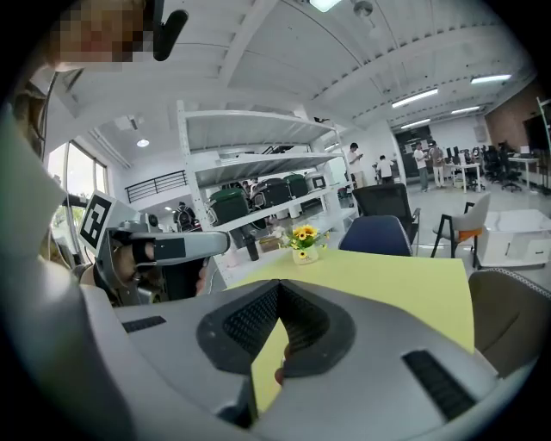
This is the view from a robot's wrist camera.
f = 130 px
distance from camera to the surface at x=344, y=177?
479.8 cm, roughly.

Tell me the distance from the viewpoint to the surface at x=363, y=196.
103.6 cm from the camera.

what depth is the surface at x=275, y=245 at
About 111.7 cm.

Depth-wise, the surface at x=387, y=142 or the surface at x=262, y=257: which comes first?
The surface at x=262, y=257 is nearer the lens.

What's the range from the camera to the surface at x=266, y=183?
I'd say 106.4 cm.

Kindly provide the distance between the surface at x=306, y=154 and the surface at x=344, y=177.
Estimated: 439.9 cm.

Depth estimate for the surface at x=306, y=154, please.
It's 122.0 cm away.

